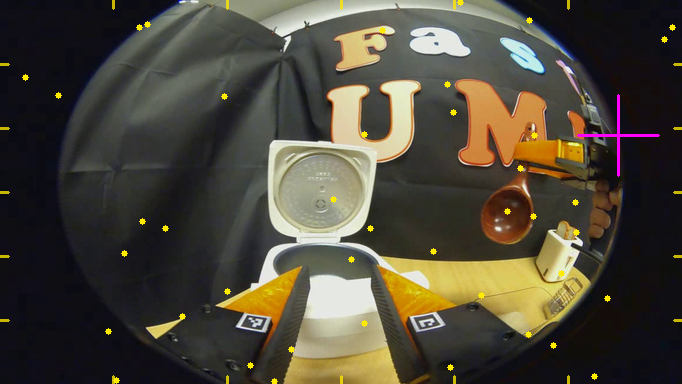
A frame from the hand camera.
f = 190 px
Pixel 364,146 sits 58.1 centimeters from the camera.
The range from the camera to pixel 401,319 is 7.0 centimeters.
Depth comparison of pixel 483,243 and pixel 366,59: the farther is pixel 366,59.
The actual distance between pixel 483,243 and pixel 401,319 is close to 62.9 centimeters.
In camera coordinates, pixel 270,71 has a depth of 73.1 centimeters.
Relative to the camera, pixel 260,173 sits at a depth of 70.3 centimeters.
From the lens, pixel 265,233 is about 69.2 centimeters away.
